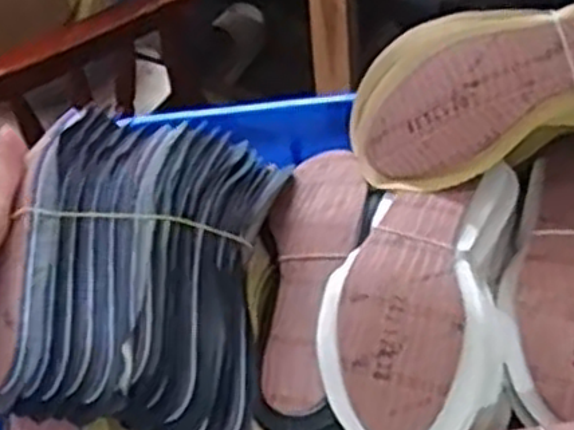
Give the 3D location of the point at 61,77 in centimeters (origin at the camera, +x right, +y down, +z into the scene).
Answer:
(-26.7, -16.3, 103.2)

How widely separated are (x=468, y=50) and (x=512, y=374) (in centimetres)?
22.1

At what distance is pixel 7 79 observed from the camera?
3.189 ft

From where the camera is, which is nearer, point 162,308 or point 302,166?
point 162,308

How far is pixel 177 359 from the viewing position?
0.55 m

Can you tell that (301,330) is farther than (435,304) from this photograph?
Yes

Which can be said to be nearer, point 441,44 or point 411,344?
point 411,344

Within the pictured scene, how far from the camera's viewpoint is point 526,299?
0.57 meters

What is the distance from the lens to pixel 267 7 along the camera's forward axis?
2030 millimetres

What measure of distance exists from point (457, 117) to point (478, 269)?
0.10 m

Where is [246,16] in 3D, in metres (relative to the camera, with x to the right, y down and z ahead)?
(-0.087, -0.420, 1.845)

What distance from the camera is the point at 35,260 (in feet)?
1.77

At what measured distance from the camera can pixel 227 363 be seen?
56.1cm

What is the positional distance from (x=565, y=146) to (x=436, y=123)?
0.13m

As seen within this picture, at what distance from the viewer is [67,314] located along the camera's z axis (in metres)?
0.54

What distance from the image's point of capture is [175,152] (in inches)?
23.74

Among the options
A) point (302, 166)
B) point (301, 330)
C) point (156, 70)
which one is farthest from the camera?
point (156, 70)

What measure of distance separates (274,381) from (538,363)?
17.1 cm

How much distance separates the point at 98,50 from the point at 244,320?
1.872ft

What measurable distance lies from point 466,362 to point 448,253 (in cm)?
7.4

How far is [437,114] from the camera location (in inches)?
23.66

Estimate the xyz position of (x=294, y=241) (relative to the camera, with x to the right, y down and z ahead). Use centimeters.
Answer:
(0.5, 1.9, 62.6)

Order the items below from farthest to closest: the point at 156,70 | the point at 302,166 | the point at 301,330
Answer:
the point at 156,70 → the point at 302,166 → the point at 301,330
